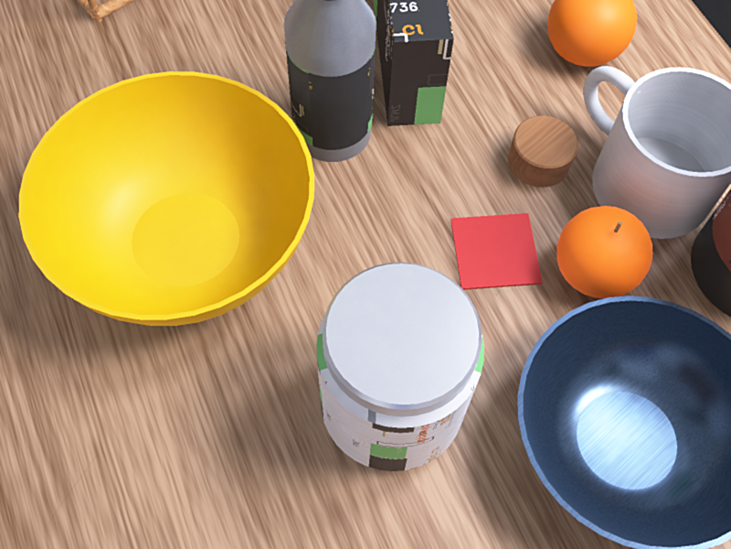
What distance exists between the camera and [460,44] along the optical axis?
2.221ft

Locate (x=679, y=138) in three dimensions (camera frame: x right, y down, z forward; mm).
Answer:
(226, -98, 625)

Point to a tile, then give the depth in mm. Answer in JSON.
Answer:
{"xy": [495, 251], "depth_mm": 591}

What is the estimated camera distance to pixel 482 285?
1.899 feet

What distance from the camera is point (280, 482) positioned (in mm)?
518

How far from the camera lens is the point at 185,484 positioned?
517 millimetres

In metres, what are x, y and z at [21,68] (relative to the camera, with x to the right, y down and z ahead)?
(-0.261, -0.156, 0.658)

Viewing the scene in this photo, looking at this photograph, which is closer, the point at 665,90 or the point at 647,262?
the point at 647,262

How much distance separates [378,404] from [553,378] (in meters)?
0.15

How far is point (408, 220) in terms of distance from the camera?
0.60m

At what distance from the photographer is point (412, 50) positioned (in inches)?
22.36

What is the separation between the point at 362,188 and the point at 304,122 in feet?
0.20

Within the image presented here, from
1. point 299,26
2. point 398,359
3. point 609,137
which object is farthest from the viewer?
point 609,137

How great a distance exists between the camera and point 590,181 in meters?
0.62

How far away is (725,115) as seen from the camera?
58.0cm

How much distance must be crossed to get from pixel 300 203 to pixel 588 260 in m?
0.18

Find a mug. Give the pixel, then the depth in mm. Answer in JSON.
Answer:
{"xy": [672, 134], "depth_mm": 625}

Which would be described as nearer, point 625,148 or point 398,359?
point 398,359

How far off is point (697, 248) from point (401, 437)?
10.29 inches
